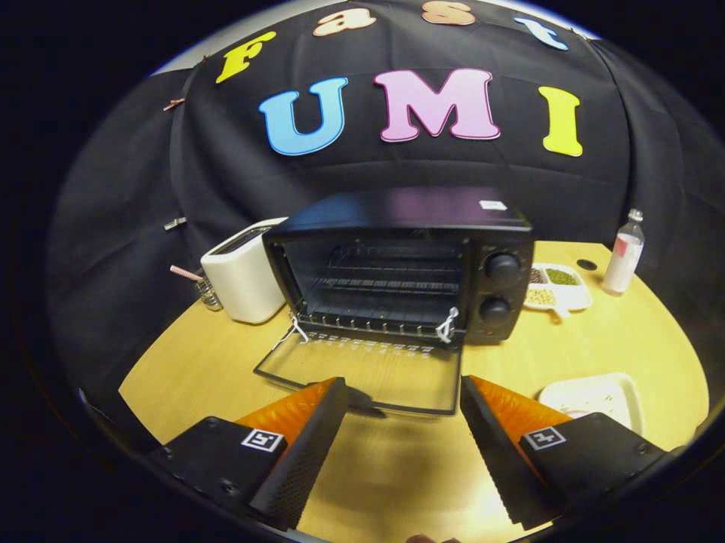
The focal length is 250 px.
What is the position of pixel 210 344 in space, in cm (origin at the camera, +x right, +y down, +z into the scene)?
(-33.2, 16.8, 43.4)

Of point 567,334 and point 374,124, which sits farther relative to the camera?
point 374,124

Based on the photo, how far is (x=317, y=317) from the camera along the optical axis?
0.357 m

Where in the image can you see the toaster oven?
[402, 265]

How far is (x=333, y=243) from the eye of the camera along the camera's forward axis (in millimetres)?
281

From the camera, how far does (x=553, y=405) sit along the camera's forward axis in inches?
7.04

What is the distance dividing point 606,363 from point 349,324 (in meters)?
0.383

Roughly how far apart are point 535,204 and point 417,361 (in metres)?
0.701

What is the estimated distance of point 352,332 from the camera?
0.373 meters

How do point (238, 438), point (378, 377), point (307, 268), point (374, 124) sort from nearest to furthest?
1. point (238, 438)
2. point (378, 377)
3. point (307, 268)
4. point (374, 124)

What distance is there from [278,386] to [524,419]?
1.089ft

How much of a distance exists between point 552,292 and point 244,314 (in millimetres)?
575

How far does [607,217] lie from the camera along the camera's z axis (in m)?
0.560

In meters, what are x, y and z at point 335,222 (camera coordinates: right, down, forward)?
(-0.033, -0.067, 0.292)

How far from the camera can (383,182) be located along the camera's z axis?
709mm

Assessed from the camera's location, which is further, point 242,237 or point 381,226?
point 242,237

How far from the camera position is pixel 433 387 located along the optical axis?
26.3 centimetres

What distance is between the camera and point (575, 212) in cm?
59.8
